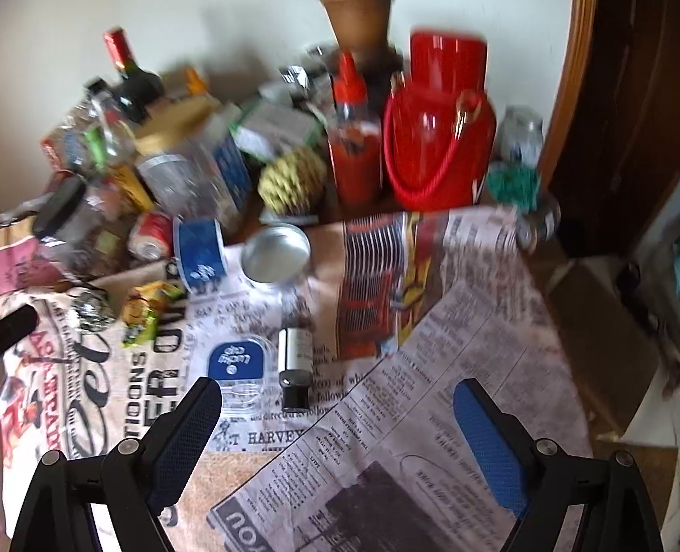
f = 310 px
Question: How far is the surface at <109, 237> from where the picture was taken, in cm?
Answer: About 31.0cm.

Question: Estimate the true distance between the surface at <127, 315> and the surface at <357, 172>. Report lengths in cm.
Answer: About 30.9cm.

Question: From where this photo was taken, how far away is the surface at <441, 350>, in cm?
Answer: About 24.8cm.

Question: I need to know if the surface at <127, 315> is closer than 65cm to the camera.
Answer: Yes.

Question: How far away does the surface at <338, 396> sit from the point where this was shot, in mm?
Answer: About 237mm.

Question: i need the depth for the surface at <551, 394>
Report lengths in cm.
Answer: About 20.7cm.

